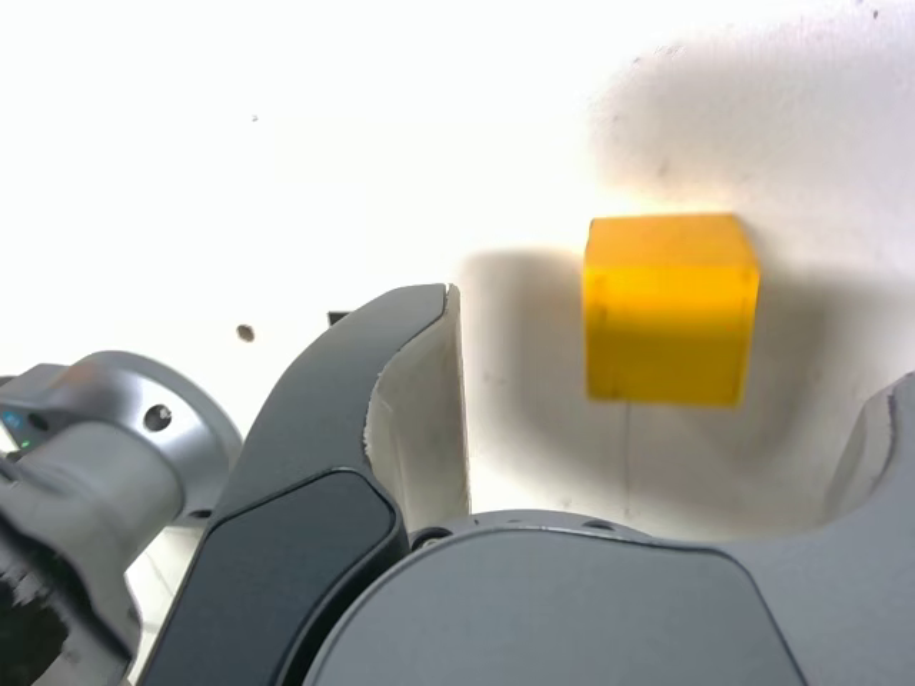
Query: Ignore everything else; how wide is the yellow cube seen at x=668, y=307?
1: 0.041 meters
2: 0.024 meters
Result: 1
